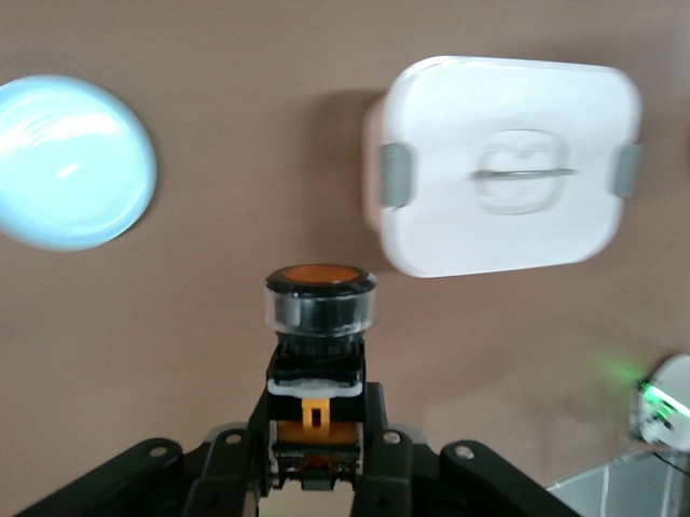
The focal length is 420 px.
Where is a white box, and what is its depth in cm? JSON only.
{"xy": [501, 162], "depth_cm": 47.0}
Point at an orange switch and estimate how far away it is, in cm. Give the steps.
Location: (320, 312)
Edges: (265, 300), (373, 300)
Size in pixels = 373 - 265 = 108 px
Physical size ≈ 3.3 cm
Distance = focal length × physical size / size in pixels = 420 × 3.3 / 108 = 12.8 cm
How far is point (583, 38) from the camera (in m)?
0.63
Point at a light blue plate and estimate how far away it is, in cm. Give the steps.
Location: (65, 162)
Edges: (78, 79), (78, 250)
Size in pixels = 250 - 79 = 171 px
Physical size ≈ 19.3 cm
Distance = focal length × physical size / size in pixels = 420 × 19.3 / 171 = 47.4 cm
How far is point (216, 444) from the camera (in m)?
0.12
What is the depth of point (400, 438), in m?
0.12
